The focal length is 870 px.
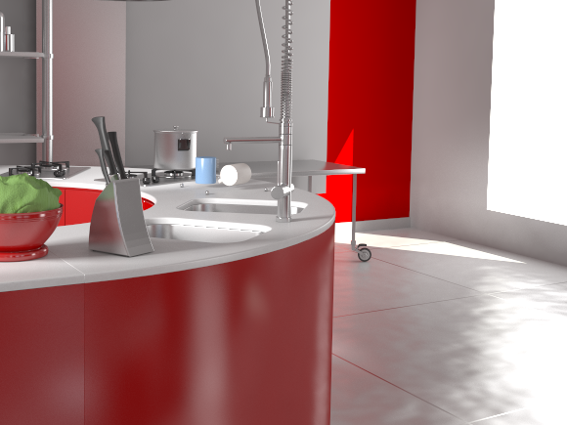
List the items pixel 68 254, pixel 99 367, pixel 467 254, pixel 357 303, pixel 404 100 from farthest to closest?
1. pixel 404 100
2. pixel 467 254
3. pixel 357 303
4. pixel 68 254
5. pixel 99 367

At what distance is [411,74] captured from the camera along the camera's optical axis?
763 cm

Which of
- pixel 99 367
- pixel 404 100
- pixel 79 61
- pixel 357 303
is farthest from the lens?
pixel 404 100

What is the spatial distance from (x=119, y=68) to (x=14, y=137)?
977 millimetres

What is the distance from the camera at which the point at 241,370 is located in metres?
2.24

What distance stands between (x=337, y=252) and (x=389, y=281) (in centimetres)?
99

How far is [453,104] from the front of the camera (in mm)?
7217

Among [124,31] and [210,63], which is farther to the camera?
[210,63]

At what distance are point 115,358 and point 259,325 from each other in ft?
1.41

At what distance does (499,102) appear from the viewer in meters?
6.86

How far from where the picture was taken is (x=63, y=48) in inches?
225

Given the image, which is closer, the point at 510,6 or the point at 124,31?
the point at 124,31

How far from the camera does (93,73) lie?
5.84 metres

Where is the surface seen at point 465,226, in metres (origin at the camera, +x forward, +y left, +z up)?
(7.19, -1.52, -0.11)

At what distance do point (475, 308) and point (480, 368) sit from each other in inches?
43.0

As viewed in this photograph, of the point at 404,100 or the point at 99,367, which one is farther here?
the point at 404,100

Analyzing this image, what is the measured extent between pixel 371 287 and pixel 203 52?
214 cm

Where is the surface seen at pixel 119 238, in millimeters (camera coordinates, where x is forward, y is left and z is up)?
(2098, 389, -61)

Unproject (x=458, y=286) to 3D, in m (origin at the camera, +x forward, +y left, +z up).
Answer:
(5.60, -1.13, -0.48)

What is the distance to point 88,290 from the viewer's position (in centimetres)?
192

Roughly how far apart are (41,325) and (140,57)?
4408mm

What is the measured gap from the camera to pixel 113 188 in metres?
2.09

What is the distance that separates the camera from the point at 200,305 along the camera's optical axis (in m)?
2.11
